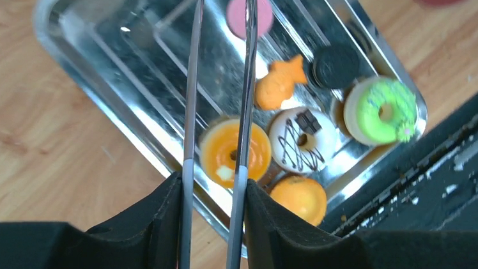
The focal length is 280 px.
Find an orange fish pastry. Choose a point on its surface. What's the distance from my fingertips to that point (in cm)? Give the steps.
Where the fingertips would meet: at (214, 181), depth ≈ 14.9 cm
Orange fish pastry: at (275, 86), depth ≈ 26.6 cm
Ahead = object depth - fingertip depth = 26.6 - 14.9 = 11.7 cm
Right of the fingertips ≈ 5.9 cm
Down from the fingertips ≈ -7.7 cm
Distance = √(ahead² + right² + down²) = √(11.7² + 5.9² + (-7.7)²) = 15.2 cm
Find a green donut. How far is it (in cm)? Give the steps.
Location: (388, 93)
Edges: (386, 79), (386, 142)
Apparent size = 142 - 79 = 63 px
Actual size ≈ 6.1 cm
Distance = focal length · actual size / apparent size = 280 · 6.1 / 63 = 27.1 cm
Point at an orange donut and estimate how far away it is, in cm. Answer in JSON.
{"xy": [298, 192], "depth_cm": 27.7}
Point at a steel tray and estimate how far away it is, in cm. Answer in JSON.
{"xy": [114, 34], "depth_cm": 26.6}
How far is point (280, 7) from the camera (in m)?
0.272
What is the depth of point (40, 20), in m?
0.250
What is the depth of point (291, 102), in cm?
28.9
